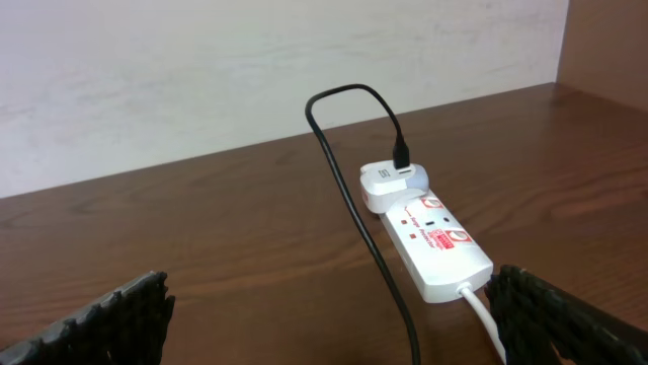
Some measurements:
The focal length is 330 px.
From the lens, the spot at pixel (409, 105) is about 63.5 centimetres away.
The spot at pixel (600, 101) sits 53.9 centimetres from the camera.
Relative to the camera, the spot at pixel (347, 321) sits at a depth of 26.9 centimetres.
The spot at pixel (174, 331) has a depth from the camera of 8.6 centimetres.
Of the spot at pixel (536, 19) and the spot at pixel (39, 254), nearest the camera position is the spot at pixel (39, 254).
Relative to the camera, the spot at pixel (457, 80) sits at a depth of 62.4 centimetres.
Going straight from the spot at pixel (409, 105) to the spot at pixel (174, 331) covers 61.6 centimetres.
